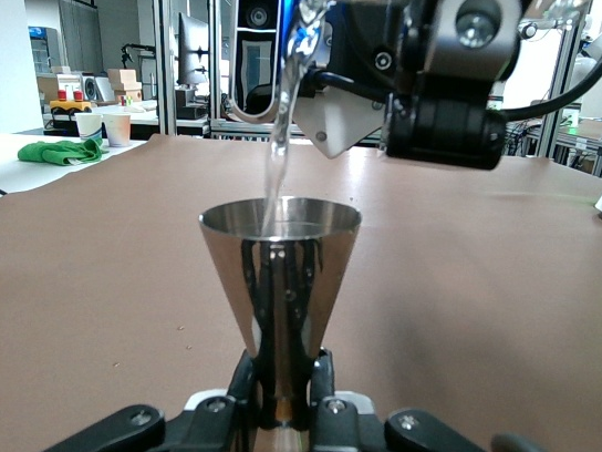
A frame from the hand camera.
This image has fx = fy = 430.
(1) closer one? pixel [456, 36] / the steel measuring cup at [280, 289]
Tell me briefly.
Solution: Closer: the steel measuring cup at [280, 289]
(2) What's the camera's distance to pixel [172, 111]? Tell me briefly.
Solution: Around 51.0 inches.
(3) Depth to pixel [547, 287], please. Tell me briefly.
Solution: Close to 17.5 inches.
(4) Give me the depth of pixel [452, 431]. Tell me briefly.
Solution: Close to 4.2 inches.
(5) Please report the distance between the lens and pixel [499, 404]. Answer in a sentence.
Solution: That's 10.8 inches.
